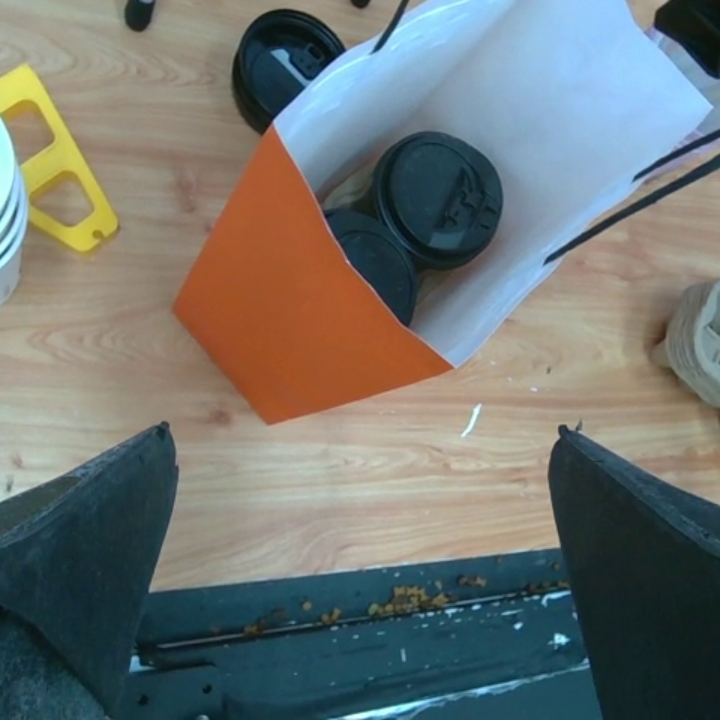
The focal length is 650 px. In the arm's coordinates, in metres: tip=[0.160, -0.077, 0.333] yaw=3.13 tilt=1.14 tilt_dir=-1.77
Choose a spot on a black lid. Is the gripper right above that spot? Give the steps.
Black lid: pixel (377, 255)
Where the gripper would land: (186, 484)
Offset right in the image ~ 0.083 m
Offset up in the image ~ 0.130 m
Image right, in the arm's axes = (cos(yaw), sin(yaw)) = (cos(3.13), sin(3.13)) = (-1.000, 0.012)
Image up, in the arm's axes = (-sin(yaw), cos(yaw)) = (-0.012, -1.000)
Move = offset right * image right + offset up * image up = 0.083 * (-1.000, 0.012) + 0.130 * (-0.012, -1.000) = (-0.085, -0.129) m
New position = tip + move = (0.160, -0.077) + (-0.085, -0.129) = (0.075, -0.206) m
Distance to move = sqrt((-0.085)**2 + (-0.129)**2) = 0.154 m
Lined up (within 0.02 m)? 0.154 >= 0.02, so no
